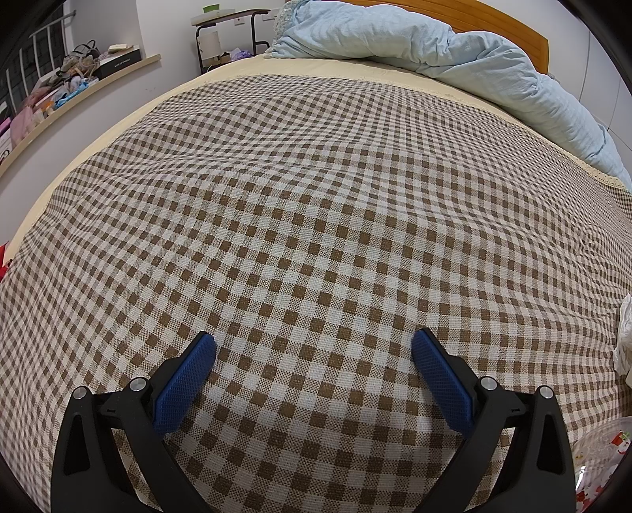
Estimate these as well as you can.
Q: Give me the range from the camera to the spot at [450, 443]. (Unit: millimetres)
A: That's 72 mm.
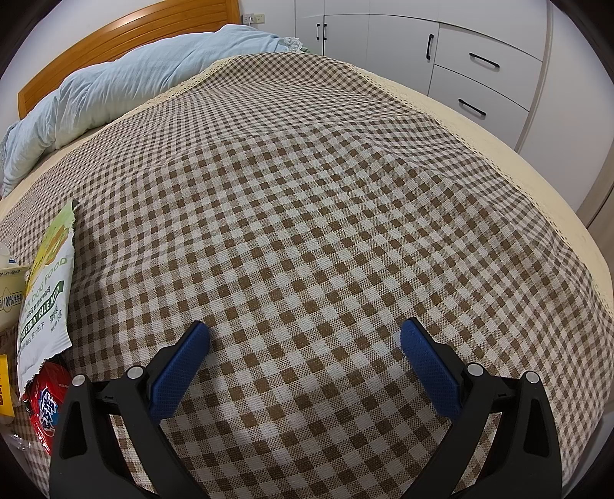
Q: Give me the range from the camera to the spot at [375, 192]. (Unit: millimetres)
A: That's 156 mm.
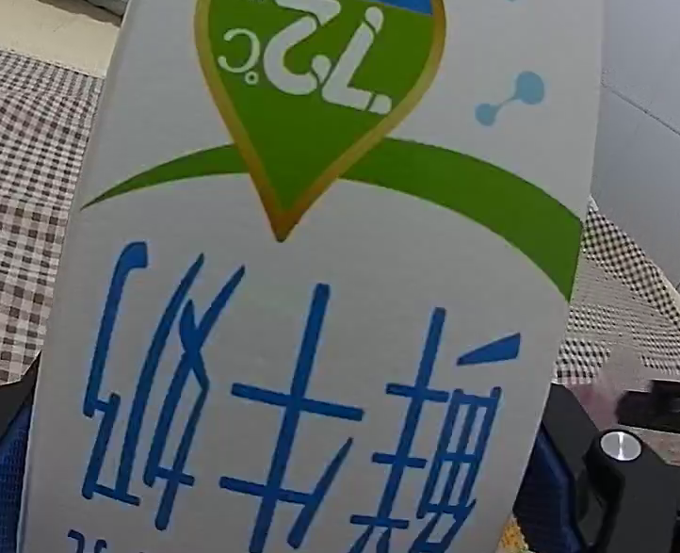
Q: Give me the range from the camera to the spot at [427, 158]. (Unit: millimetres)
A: That's 79 mm.
